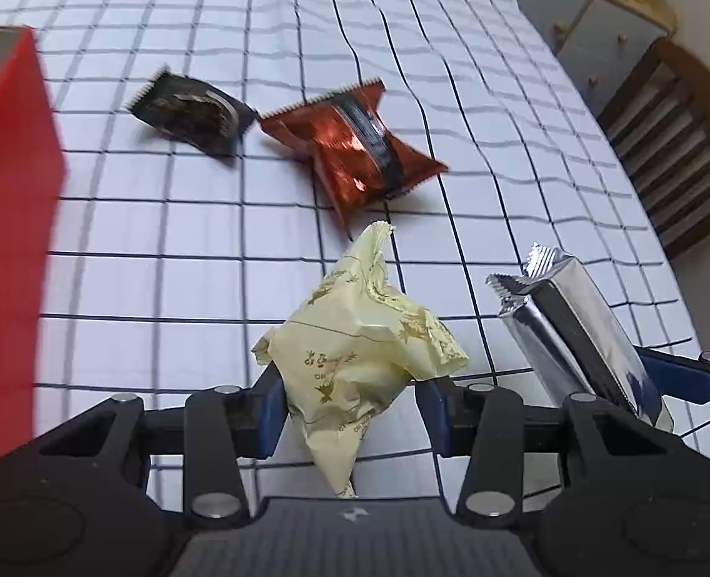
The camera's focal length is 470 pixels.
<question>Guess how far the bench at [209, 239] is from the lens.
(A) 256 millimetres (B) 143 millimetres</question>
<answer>A</answer>
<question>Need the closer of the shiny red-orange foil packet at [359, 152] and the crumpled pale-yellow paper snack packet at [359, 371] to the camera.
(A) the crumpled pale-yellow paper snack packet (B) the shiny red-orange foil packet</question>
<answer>A</answer>
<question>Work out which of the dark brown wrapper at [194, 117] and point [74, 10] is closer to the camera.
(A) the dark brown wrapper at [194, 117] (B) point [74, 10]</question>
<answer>A</answer>
